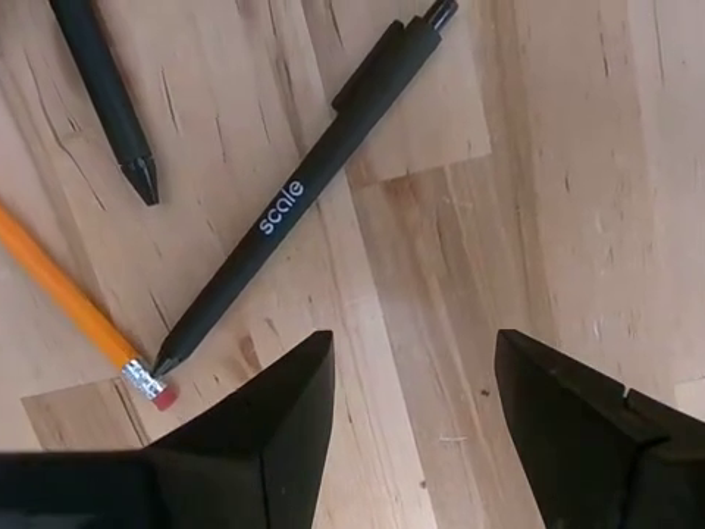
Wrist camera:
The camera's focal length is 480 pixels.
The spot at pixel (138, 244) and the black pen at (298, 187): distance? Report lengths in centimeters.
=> 5.6 centimetres
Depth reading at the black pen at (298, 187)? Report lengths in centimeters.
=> 13.8 centimetres
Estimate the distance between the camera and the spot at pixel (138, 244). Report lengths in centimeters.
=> 15.3 centimetres
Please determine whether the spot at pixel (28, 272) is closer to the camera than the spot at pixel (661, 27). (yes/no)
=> no
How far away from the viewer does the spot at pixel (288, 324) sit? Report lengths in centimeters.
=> 15.6 centimetres
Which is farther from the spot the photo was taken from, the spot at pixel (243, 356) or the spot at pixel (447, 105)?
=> the spot at pixel (243, 356)
